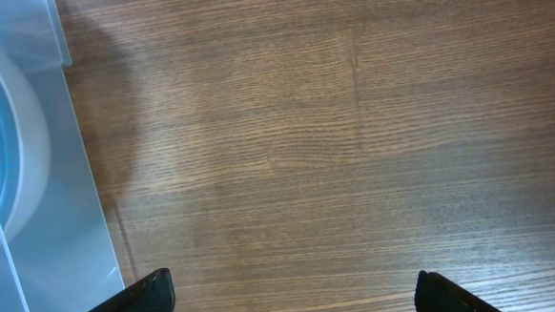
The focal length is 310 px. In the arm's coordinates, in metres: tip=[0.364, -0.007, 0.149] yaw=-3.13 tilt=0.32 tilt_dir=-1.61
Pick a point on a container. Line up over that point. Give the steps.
Container: pixel (60, 275)
Going straight down, the gripper lands at: (300, 192)
Gap right in the image ≈ -0.203 m
Gap up in the image ≈ -0.071 m
Image right, in the arm's axes = (cos(yaw), sin(yaw)) = (cos(-3.13), sin(-3.13)) = (-1.000, -0.012)
Image up, in the arm's axes = (-sin(yaw), cos(yaw)) = (0.012, -1.000)
Move = gap right × image right + gap up × image up = -0.203 × (-1.000, -0.012) + (-0.071) × (0.012, -1.000) = (0.202, 0.073) m
Target = tip + move = (0.364, -0.007) + (0.202, 0.073) = (0.566, 0.066) m
Length of the move = √(0.202² + 0.073²) = 0.215 m
Lined up before the move (within 0.02 m)? 0.215 ≥ 0.02, so no
